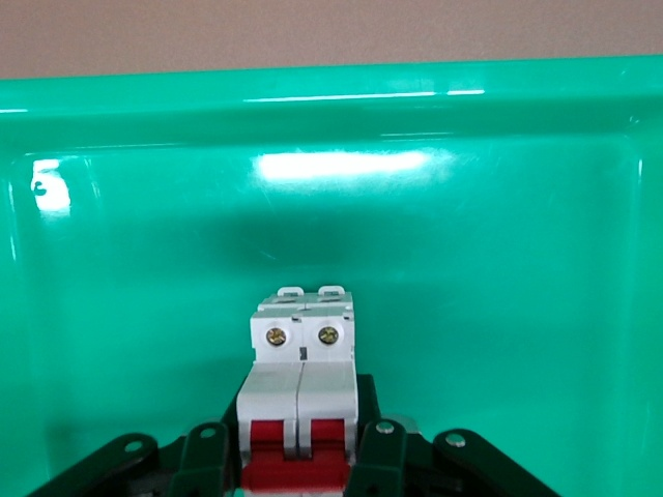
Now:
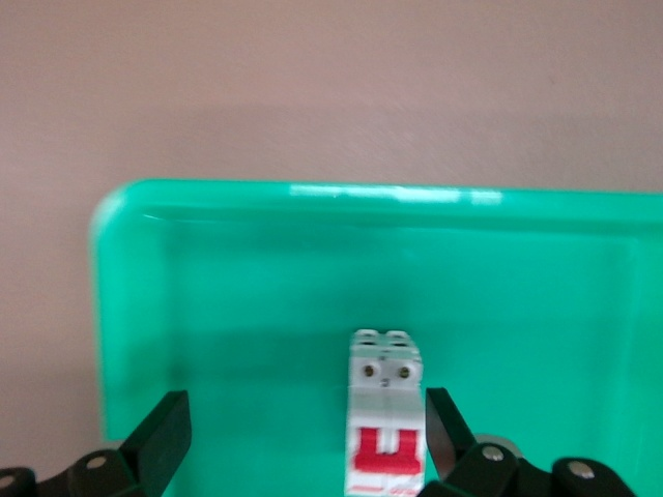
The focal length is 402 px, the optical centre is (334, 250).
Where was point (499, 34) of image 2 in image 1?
out of view
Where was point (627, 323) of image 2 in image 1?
[627, 251]
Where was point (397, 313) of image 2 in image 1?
[325, 265]
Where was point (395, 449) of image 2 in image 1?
[309, 452]
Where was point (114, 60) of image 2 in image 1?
out of view
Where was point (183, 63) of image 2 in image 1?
out of view
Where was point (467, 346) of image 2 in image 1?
[423, 302]
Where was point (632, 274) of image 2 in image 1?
[628, 185]
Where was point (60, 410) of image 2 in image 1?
out of view
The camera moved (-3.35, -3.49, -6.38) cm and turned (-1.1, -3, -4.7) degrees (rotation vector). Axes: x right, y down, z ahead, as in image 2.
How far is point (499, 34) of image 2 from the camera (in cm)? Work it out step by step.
Match in image 1: out of view, so can't triangulate
Estimated depth: about 21.7 cm
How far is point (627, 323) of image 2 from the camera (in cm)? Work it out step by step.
Match in image 1: (627, 251)
Lens distortion: small
With the camera's turn undone = (627, 251) rotated by (1.1, 3, 4.7) degrees = (660, 269)
Shift in y = 269 - 323 = -54 px
Pixels from centre = 269 - 250 = 19 px
Depth = (focal length * move down - pixels from centre * move ahead) / shift = (402 * (-3.49) - 19 * (-6.38)) / (-54) = (-1402.98 - (-121.22)) / (-54) = -1281.76 / (-54) = 23.7 cm
